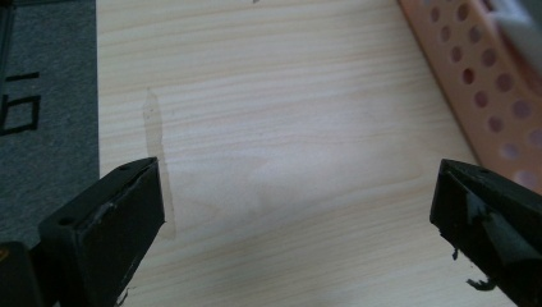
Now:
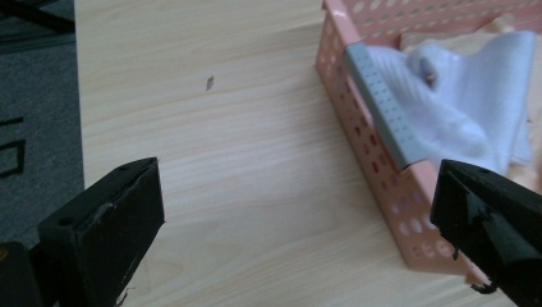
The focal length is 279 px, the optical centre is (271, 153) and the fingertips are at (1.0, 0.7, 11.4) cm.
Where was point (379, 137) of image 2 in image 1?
[507, 46]
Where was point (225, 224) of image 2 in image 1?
[274, 161]
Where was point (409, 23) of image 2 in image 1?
out of view
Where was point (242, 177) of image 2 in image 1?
[295, 106]
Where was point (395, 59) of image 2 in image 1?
out of view
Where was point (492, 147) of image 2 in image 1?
out of view
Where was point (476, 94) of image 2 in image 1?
out of view
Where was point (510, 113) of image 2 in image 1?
out of view
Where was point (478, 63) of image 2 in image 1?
out of view
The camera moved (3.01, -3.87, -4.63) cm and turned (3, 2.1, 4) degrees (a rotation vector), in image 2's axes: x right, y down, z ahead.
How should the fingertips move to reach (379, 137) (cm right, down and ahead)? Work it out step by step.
Match in image 1: (507, 46)
Lens distortion: small
With the camera's turn undone = (507, 46) rotated by (-3, -2.1, -4) degrees = (479, 50)
Shift in x = 479 − 379 = 100 px
Pixels from centre = 479 − 271 = 208 px
Depth = (focal length × move right − pixels from centre × move ahead) ÷ shift = (279 × 3.01 − 208 × (-4.63)) ÷ 100 = (839.79 − (-963.04)) ÷ 100 = 1802.83 ÷ 100 = 18.0 cm
Right of the camera = (x − centre x) × depth ÷ focal length = (379 − 271) × 18.0 ÷ 279 = 7.0 cm
Down from the camera = (y − centre y) × depth ÷ focal length = (137 − 153) × 18.0 ÷ 279 = -1.0 cm
Offset = (right, down, depth) − fingertips = (7.0, -1.0, 18.0) − (1.0, 0.7, 11.4) = (6.0, -1.7, 6.6) cm
If I closed now, would that point be between the fingertips? no
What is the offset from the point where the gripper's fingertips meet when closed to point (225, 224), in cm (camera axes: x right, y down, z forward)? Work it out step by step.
Match in image 1: (274, 161)
Lens distortion: small
With the camera's turn undone = (274, 161) rotated by (-3, -2.1, -4) degrees = (265, 176)
Shift in y = 176 − 224 = -48 px
Pixels from centre = 176 − 153 = 23 px
Depth = (focal length × move down − pixels from centre × move ahead) ÷ shift = (279 × (-3.87) − 23 × (-4.63)) ÷ (-48) = (-1079.73 − (-106.49)) ÷ (-48) = -973.24 ÷ (-48) = 20.3 cm
Right of the camera = (x − centre x) × depth ÷ focal length = (225 − 271) × 20.3 ÷ 279 = -3.3 cm
Down from the camera = (y − centre y) × depth ÷ focal length = (224 − 153) × 20.3 ÷ 279 = 5.2 cm
Offset = (right, down, depth) − fingertips = (-3.3, 5.2, 20.3) − (1.0, 0.7, 11.4) = (-4.3, 4.5, 8.9) cm
If I closed now, would that point be between the fingertips? no
